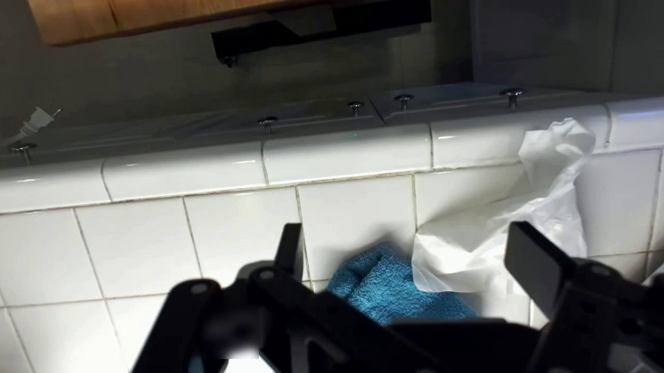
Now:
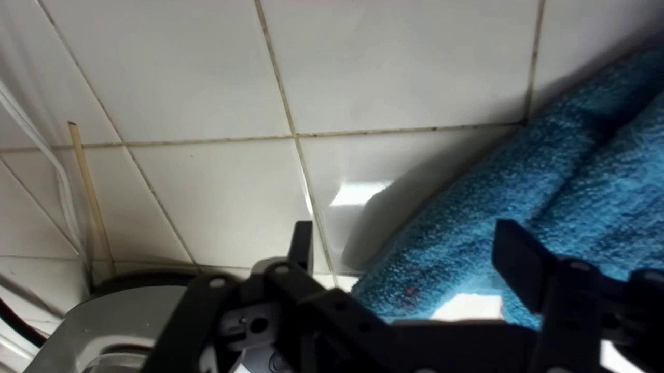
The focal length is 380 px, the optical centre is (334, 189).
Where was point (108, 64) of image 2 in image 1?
[15, 266]
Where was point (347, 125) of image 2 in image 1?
[137, 291]
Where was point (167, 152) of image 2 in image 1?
[41, 310]
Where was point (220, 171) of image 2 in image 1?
[71, 319]
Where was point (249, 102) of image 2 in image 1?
[88, 282]
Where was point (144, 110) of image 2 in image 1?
[31, 288]
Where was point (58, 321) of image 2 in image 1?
out of view
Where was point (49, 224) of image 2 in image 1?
out of view
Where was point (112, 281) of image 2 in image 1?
out of view
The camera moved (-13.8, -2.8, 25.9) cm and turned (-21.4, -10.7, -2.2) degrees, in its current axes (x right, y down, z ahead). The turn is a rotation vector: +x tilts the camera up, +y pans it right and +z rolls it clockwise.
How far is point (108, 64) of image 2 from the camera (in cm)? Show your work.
Same point in image 1: (15, 266)
Lens distortion: small
Without the rotation = (15, 266) rotated by (21.4, 10.7, 2.2) degrees = (121, 112)
Parallax in y = 112 - 64 = 48 px
Pixels from centre = 112 - 189 = -77 px
Depth = (focal length * move down - pixels from centre * move ahead) / parallax = (380 * (-2.8) - (-77) * 25.9) / 48 = (-1064 - (-1994.3)) / 48 = 930.3 / 48 = 19.4 cm
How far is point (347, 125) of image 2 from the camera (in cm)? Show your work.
Same point in image 1: (137, 291)
Lens distortion: small
Without the rotation = (137, 291) rotated by (21.4, 10.7, 2.2) degrees = (223, 139)
Parallax in x = 223 - 347 = -124 px
Pixels from centre = 223 - 334 = -111 px
Depth = (focal length * move right - pixels from centre * move ahead) / parallax = (380 * (-13.8) - (-111) * 25.9) / (-124) = (-5244 - (-2874.9)) / (-124) = -2369.1 / (-124) = 19.1 cm
